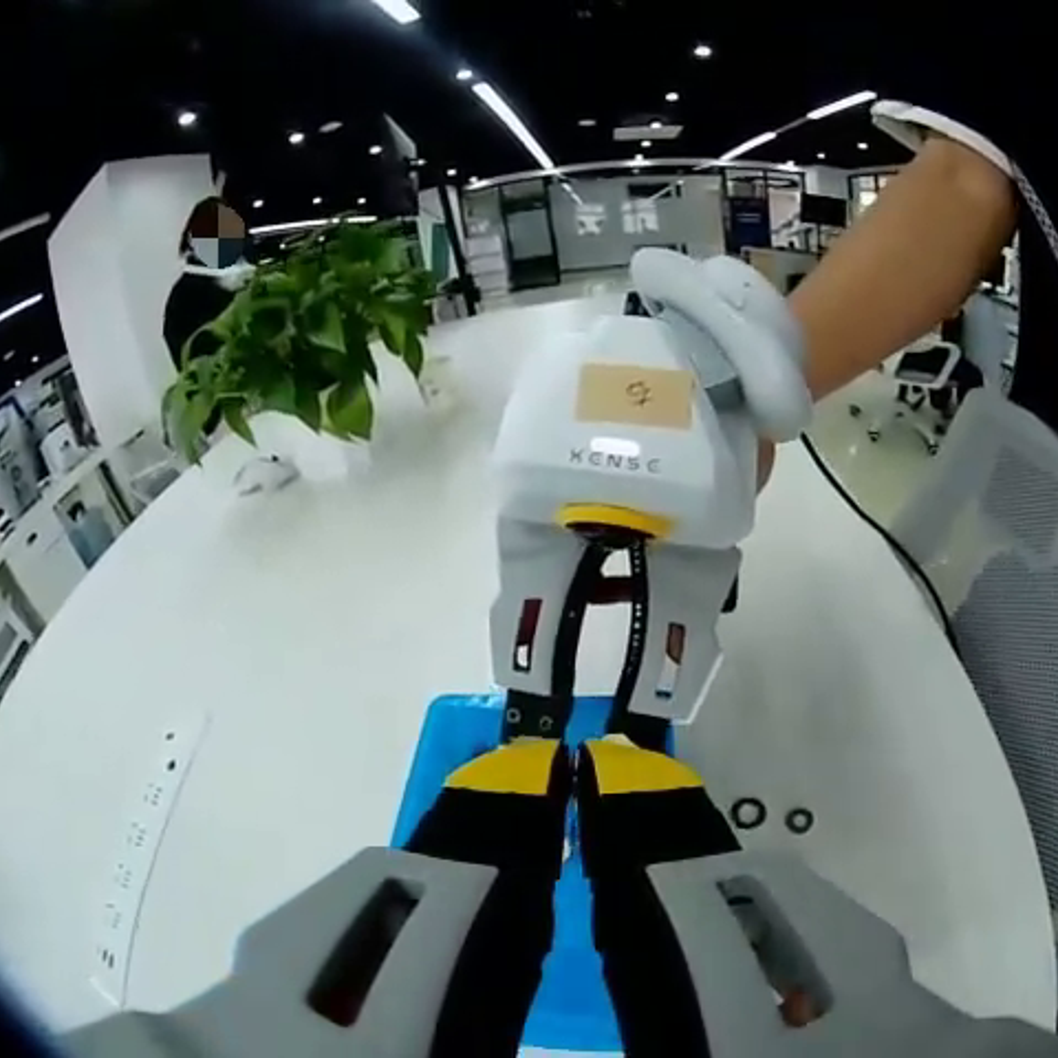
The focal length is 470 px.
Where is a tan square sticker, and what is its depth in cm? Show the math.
Position in the image: (635, 395)
Opposite edges: (577, 390), (689, 400)
Apparent size = sqrt((689 - 577)^2 + (400 - 390)^2) = 112 px
Physical size ≈ 2.5 cm
Depth = focal length * physical size / apparent size = 470 * 2.5 / 112 = 10.5 cm
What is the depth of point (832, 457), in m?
1.819
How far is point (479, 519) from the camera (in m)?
0.450
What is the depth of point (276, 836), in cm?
19.9
